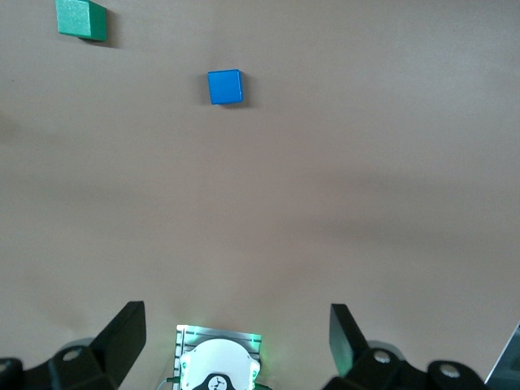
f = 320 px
**Which half of the frame is the better place to drop a tool that must not touch the green cube at pixel (82, 19), right or left?**
right

**The green cube at pixel (82, 19) should sit in the middle of the final image. Adding canvas is not allowed, only trimming: which side, right or left?**
right

